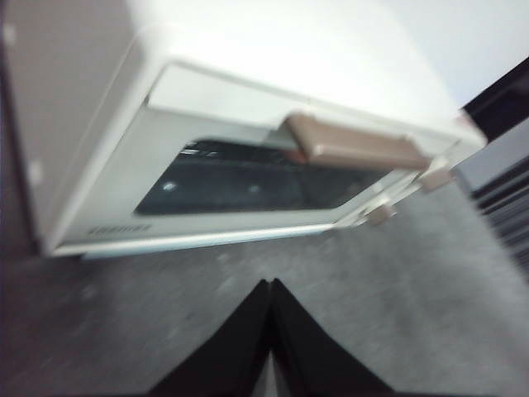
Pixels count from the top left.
What depth does the camera see the oven at column 249, row 50 at? Give it in mm. Leave out the unit. 166
To line the tool tip up with the oven at column 249, row 50, do you move up or down in the image? up
What side-to-side motion aligns the claw with the oven at column 249, row 50? Give it in mm. Leave out the unit. Positive means right. -10
